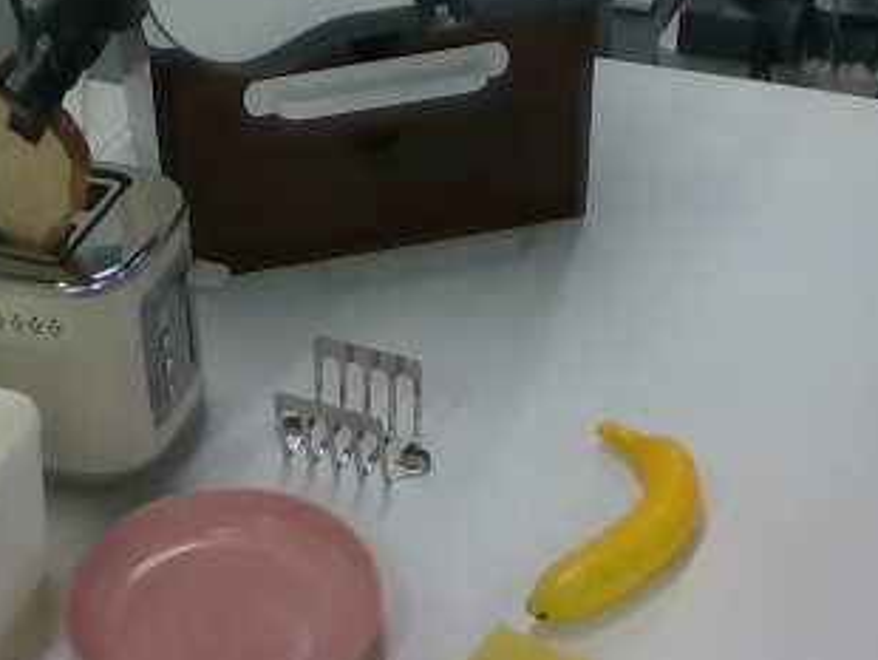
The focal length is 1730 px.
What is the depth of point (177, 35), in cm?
77.9
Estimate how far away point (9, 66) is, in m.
0.96
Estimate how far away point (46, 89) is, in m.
1.02
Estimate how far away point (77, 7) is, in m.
0.93
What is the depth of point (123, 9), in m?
0.93
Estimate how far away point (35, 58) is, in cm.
95.7
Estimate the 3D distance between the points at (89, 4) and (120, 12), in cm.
1.8
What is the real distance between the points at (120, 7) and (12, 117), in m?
0.14
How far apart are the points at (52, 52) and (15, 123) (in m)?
0.10
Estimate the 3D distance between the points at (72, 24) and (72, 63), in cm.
4.8
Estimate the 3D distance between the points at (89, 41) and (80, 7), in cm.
4.5
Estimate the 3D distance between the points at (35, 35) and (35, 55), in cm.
1.1
